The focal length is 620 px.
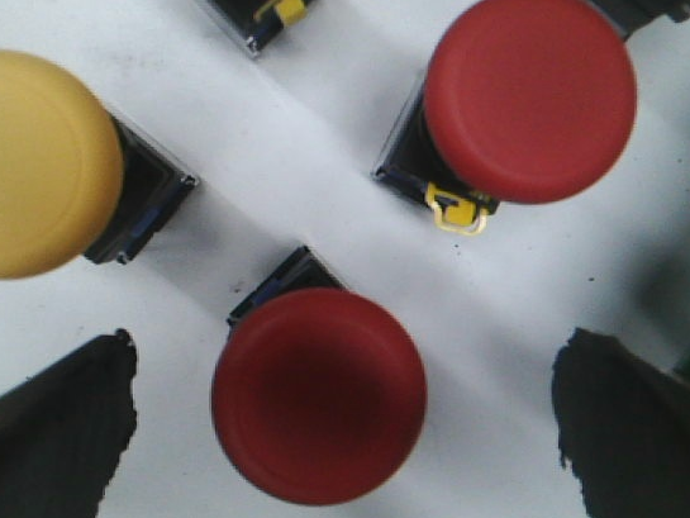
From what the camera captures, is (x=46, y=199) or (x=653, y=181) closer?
(x=46, y=199)

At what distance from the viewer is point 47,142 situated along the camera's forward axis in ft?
0.335

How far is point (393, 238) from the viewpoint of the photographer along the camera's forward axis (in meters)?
0.183

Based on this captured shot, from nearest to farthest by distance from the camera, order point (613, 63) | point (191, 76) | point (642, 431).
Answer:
point (642, 431) < point (613, 63) < point (191, 76)

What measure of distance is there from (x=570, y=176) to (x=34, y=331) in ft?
0.489

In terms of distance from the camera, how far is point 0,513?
0.069 metres

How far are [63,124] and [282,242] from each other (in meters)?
0.085

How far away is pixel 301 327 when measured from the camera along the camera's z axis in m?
0.108

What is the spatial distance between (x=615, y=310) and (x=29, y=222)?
16.1 cm

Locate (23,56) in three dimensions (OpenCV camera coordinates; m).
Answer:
(-0.053, -0.034, 0.103)

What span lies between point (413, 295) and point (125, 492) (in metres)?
0.101

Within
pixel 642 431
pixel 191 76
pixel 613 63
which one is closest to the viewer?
pixel 642 431

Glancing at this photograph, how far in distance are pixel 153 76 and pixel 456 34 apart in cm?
10.0

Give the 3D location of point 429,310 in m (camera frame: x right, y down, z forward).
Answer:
(0.025, 0.015, 0.186)

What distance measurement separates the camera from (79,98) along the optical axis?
103 mm

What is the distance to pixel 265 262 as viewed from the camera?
18.1 centimetres

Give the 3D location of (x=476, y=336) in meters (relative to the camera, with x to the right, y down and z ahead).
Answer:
(0.040, 0.023, 0.188)

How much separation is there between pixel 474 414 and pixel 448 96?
114 millimetres

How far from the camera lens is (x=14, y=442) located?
7.2cm

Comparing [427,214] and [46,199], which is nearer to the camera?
[46,199]

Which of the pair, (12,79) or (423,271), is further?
(423,271)

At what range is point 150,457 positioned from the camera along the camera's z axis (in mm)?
184

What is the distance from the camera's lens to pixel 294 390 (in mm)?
109
